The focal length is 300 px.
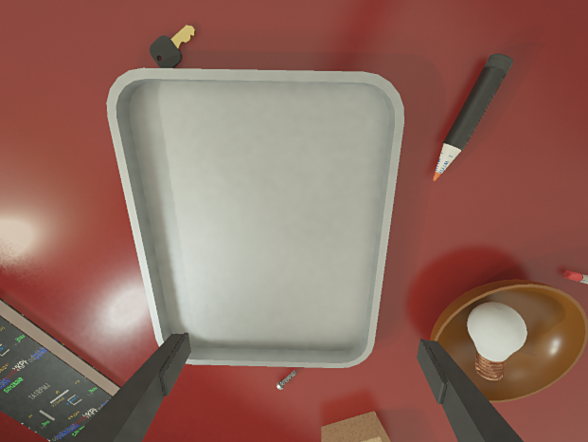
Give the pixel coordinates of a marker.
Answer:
(473,108)

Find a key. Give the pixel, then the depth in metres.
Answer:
(170, 47), 0.234 metres

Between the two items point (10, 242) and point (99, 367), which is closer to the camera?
point (10, 242)

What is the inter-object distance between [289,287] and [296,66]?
7.89 inches

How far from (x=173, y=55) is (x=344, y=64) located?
0.13 m

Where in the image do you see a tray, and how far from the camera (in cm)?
(260,208), 27.4 cm

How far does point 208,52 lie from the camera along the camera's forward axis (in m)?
0.24

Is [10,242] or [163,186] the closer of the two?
[163,186]

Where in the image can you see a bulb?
[495, 337]

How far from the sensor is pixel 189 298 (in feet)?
1.02

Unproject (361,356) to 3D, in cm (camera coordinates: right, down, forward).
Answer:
(7.2, 14.4, 30.5)

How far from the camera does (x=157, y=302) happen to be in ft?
0.98

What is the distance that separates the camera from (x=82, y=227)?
293mm

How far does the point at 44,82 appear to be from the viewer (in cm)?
25.1

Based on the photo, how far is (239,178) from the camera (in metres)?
0.27

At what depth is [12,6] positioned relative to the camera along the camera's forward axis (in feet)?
0.77

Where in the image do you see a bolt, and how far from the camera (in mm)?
(285, 380), 341 mm

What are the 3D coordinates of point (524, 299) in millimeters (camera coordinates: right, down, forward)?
(234, 80, 289)

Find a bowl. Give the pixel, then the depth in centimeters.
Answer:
(543, 344), 29.5 centimeters

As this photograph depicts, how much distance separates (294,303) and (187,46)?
0.806ft

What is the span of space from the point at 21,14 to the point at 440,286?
0.42 meters

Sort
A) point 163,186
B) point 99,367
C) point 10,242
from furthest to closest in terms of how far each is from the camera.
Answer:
point 99,367 → point 10,242 → point 163,186

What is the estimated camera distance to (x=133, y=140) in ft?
0.85
